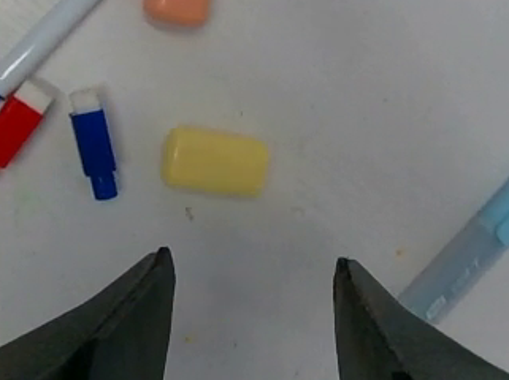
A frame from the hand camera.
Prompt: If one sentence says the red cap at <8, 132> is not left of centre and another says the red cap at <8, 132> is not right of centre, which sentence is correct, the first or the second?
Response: The second.

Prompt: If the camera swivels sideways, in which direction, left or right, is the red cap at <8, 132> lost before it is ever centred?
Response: Right.

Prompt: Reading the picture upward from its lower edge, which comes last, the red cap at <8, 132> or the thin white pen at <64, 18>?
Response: The thin white pen.

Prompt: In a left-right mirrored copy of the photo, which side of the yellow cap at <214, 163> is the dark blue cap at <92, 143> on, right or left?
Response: Right.

